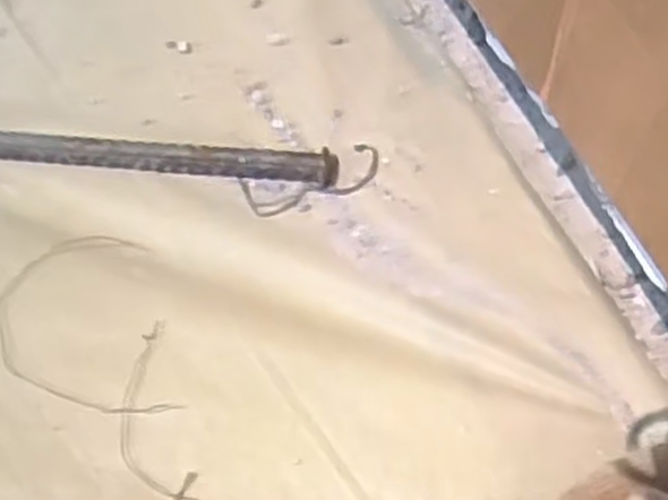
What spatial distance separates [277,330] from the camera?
0.501 m

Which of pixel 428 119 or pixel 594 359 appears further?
pixel 428 119

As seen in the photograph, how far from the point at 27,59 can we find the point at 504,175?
0.320 metres

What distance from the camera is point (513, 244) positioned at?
0.515 metres

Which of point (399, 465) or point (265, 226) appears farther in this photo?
point (265, 226)

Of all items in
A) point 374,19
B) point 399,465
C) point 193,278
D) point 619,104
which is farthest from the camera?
point 374,19

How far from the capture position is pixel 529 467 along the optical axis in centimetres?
46.2

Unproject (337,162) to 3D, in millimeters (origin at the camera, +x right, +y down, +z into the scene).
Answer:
(3, -52, 548)

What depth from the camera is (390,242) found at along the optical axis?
526 millimetres

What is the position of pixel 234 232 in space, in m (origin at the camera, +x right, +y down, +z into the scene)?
(-0.058, -0.010, 0.540)

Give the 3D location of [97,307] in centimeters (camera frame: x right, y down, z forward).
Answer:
(-13.4, 3.3, 51.9)

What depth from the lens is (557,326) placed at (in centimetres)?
49.2

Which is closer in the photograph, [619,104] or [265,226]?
[619,104]

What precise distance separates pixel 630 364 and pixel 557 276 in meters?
0.063

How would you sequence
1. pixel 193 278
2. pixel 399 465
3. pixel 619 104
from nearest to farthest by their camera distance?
pixel 619 104 → pixel 399 465 → pixel 193 278

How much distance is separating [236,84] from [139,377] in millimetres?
199

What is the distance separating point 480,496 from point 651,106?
248 mm

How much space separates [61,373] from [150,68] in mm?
212

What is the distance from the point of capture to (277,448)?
1.562 feet

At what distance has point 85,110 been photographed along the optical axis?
589 millimetres

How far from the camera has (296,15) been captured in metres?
0.593

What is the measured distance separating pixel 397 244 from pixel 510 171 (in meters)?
0.079

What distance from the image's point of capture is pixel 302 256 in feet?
1.725
